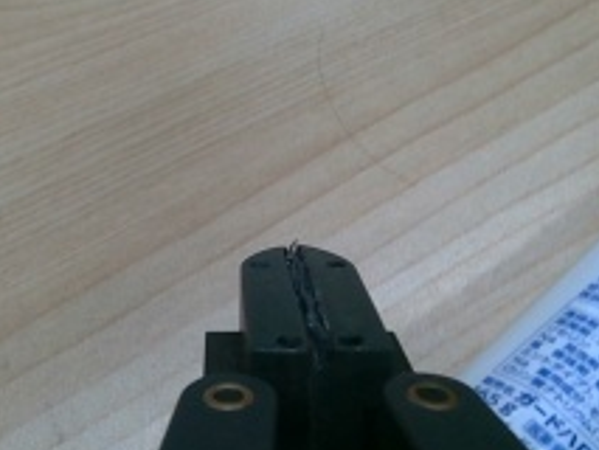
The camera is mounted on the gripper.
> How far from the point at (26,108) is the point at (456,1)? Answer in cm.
Approximately 13.1 centimetres
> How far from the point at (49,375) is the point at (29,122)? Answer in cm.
Approximately 7.5 centimetres
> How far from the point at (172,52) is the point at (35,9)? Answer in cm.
Approximately 4.9 centimetres
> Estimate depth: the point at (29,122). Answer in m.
Approximately 0.170 metres
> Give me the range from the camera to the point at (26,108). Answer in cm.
Approximately 17.3 centimetres
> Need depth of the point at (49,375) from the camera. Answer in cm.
Approximately 13.9 centimetres
